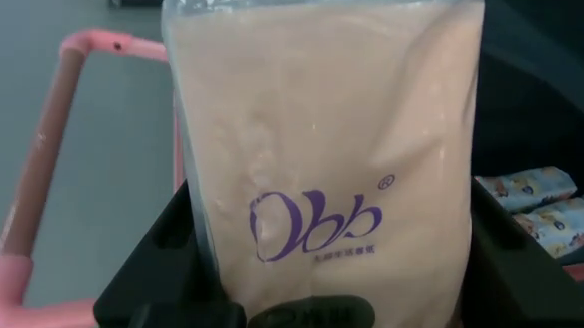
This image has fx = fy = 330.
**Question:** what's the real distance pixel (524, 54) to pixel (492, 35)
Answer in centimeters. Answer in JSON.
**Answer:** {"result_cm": 6.9}

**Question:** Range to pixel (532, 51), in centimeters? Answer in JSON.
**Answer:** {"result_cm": 43.5}

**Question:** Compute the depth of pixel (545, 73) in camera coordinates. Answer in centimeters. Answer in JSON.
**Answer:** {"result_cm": 42.3}

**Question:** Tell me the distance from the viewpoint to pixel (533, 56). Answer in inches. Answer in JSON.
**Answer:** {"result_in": 17.1}

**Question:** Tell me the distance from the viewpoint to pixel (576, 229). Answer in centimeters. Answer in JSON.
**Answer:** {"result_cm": 59.9}

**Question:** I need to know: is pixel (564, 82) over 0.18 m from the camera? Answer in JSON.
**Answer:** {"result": true}

